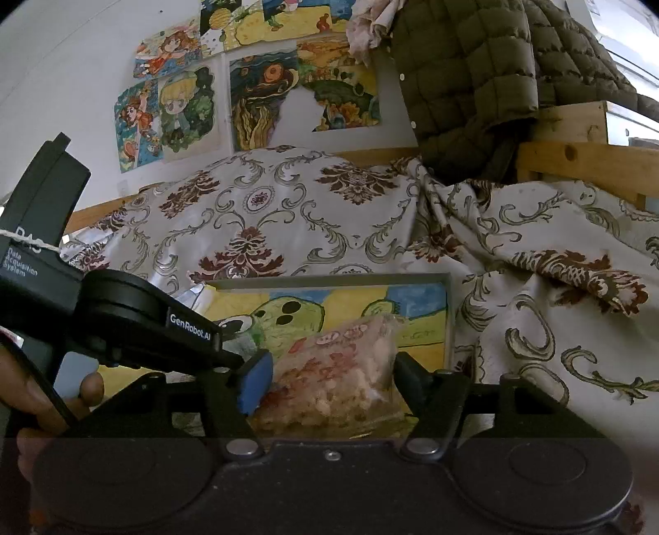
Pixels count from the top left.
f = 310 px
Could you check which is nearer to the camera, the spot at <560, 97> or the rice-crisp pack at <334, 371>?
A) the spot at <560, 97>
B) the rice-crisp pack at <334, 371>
B) the rice-crisp pack at <334, 371>
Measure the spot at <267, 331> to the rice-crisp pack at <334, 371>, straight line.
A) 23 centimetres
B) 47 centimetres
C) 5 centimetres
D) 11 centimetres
A) 23 centimetres
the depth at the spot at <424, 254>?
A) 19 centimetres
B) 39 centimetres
B) 39 centimetres
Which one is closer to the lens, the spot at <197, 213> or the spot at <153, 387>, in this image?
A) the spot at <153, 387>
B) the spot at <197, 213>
A) the spot at <153, 387>
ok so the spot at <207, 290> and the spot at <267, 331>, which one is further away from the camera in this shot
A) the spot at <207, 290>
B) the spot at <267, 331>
A) the spot at <207, 290>
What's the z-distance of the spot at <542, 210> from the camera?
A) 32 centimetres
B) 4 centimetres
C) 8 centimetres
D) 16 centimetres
A) 32 centimetres
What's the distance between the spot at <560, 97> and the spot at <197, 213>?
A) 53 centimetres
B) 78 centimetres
B) 78 centimetres
